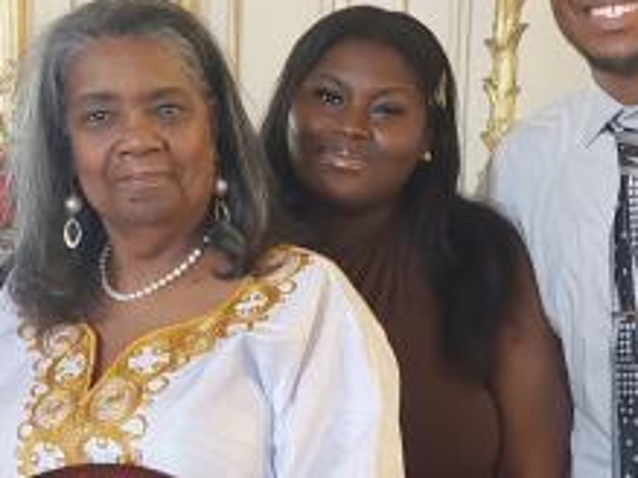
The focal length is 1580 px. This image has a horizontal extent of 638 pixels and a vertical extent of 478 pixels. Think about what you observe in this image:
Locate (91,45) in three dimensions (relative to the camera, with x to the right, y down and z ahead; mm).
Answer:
(-242, -205, 1678)

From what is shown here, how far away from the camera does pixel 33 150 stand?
1.76 meters

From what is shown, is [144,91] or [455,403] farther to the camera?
[455,403]

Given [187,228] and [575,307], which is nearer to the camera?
[187,228]

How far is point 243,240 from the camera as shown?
1.69 metres

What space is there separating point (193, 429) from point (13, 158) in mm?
421

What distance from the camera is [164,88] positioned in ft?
5.44

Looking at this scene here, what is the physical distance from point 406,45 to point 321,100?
0.13 meters

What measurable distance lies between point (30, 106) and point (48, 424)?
1.18 feet

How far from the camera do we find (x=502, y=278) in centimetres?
205

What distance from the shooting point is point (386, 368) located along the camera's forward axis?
1.62m

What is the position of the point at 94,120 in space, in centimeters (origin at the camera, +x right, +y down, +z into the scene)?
(-24, -12, 167)

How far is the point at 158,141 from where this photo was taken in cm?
165

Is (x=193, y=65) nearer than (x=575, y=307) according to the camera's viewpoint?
Yes

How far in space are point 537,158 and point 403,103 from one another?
0.25 metres

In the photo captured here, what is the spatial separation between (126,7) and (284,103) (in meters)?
0.43

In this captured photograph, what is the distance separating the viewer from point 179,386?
1.61 metres

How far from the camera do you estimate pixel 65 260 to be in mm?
1761

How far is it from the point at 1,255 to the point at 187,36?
199 cm

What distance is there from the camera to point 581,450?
2080 mm

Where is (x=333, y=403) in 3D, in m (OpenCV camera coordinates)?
(0.01, 0.17, 1.59)
